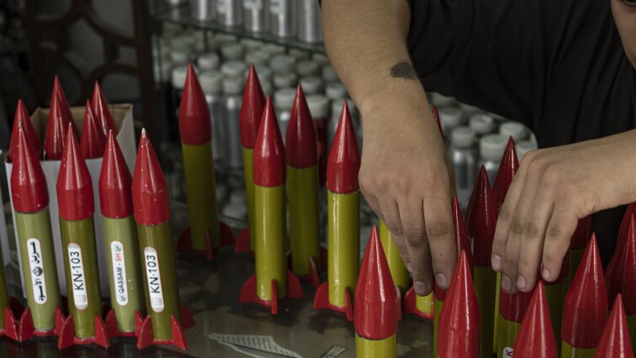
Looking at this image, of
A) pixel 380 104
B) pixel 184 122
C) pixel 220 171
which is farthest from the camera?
pixel 220 171

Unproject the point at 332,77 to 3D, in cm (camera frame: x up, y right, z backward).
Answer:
(25, 4, -255)

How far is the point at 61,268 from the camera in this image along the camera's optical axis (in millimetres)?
1357

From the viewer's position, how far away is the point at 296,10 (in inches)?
99.9

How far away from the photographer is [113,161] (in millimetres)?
1234

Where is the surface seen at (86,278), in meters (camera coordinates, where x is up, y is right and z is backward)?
(-0.12, -0.28, -1.29)

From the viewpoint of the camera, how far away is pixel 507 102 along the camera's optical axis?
166 centimetres

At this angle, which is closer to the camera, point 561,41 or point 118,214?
point 118,214

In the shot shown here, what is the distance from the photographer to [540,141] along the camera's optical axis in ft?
5.48

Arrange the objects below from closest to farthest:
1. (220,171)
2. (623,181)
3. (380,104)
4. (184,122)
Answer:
(623,181) < (380,104) < (184,122) < (220,171)

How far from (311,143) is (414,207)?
312mm

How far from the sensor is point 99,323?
1289mm

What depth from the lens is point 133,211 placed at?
1261 millimetres

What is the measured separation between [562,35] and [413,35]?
10.0 inches

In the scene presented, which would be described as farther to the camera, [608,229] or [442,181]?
[608,229]

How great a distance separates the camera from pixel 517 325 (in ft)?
3.41

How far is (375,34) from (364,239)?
1.25 metres

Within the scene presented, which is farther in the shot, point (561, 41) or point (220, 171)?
point (220, 171)

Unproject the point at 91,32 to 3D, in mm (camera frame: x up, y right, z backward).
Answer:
(429, -658, -3097)

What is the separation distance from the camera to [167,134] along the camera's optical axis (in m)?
2.91

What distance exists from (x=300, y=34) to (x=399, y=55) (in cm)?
127

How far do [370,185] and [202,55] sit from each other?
170cm

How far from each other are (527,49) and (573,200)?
678mm
